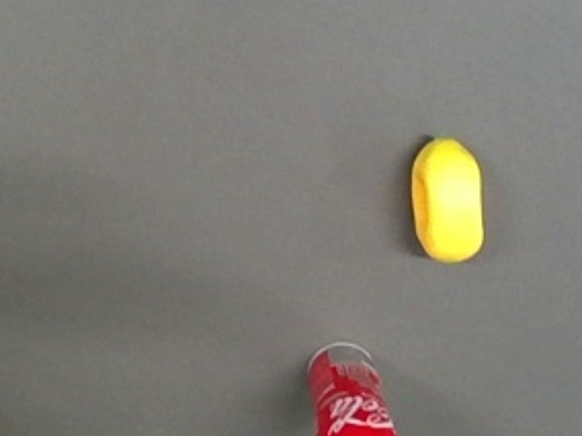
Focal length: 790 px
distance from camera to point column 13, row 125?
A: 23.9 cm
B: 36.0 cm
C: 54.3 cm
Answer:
C
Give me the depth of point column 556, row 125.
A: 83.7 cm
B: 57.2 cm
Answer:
B
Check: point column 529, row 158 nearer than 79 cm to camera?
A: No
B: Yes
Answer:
B
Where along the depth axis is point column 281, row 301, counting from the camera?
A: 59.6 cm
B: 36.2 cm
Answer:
A
